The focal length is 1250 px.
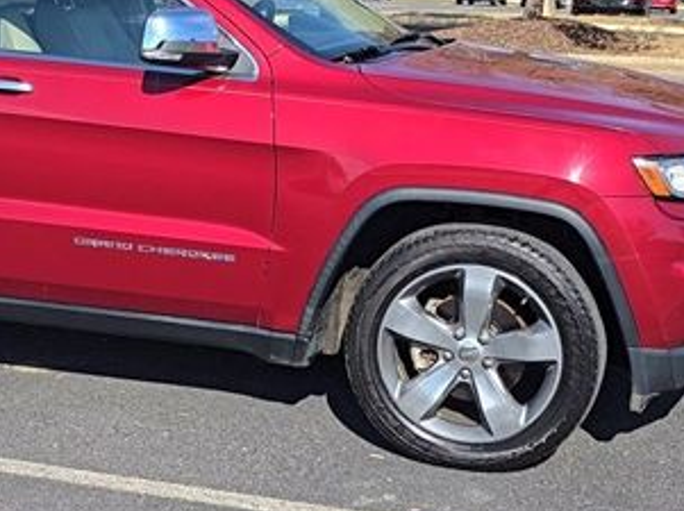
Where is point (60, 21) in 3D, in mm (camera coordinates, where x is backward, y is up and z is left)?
(-4366, 830, 995)

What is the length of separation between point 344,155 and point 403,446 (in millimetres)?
1005

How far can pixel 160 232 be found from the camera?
4.19 meters

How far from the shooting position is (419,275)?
13.6 feet

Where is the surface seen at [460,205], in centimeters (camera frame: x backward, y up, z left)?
(-415, 16, -38)

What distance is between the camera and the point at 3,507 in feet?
12.4

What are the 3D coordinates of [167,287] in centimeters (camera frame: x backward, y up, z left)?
(-425, -11, 60)

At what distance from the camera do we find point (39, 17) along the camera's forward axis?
438 cm

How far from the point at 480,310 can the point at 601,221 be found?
47 centimetres

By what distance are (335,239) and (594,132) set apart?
0.87 m

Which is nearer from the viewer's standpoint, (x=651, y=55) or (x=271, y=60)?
(x=271, y=60)

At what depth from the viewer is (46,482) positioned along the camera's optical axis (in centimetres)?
397

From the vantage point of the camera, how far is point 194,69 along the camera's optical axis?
4.13m

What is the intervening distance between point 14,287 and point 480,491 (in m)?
1.76

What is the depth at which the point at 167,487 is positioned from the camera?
3992 millimetres

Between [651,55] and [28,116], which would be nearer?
[28,116]

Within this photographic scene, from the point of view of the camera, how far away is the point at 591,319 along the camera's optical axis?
4.05 metres

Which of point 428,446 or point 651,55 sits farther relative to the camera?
point 651,55

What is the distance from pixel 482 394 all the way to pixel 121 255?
1293 mm

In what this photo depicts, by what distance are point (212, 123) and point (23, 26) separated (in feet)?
2.78

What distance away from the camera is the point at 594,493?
4138 mm
